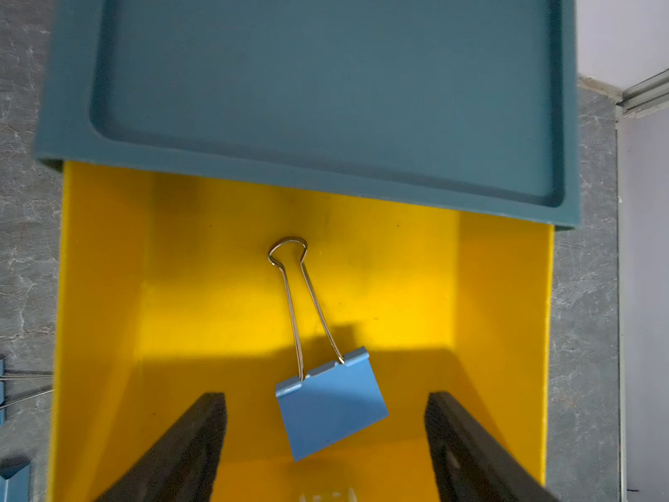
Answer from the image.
* **gap fingertips the blue binder clip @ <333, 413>:** 5.1 cm
* **side shift to align with the yellow top drawer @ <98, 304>:** Left 7.8 cm
* **Tool tip up/down in camera frame to the yellow top drawer:** Up
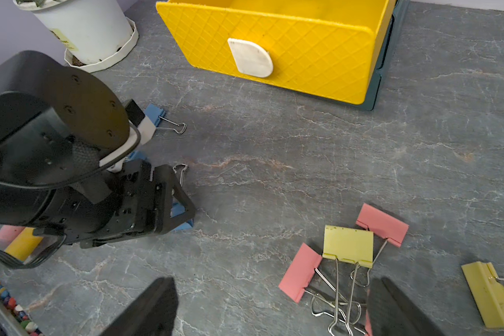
* **gap fingertips the tangled yellow binder clip @ <347, 246>:** 20.7 cm
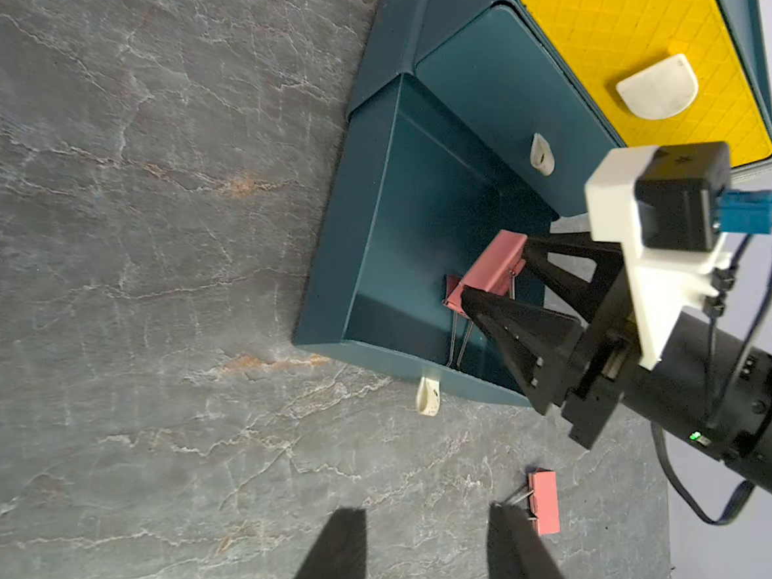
* **gap fingertips the yellow-fronted top drawer @ <642, 20>:** 23.5 cm
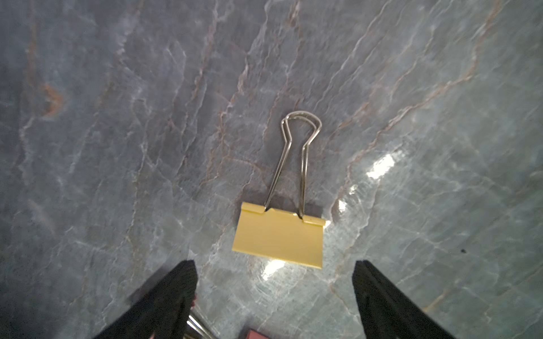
* **gap fingertips the lone yellow binder clip @ <279, 234>:** 1.9 cm
